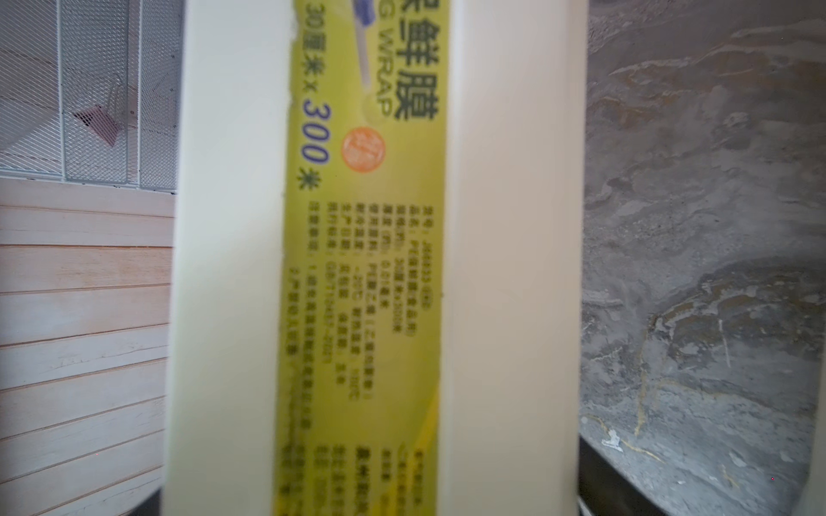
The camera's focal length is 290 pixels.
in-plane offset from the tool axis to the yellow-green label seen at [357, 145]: 1 centimetre left, then 8 centimetres up
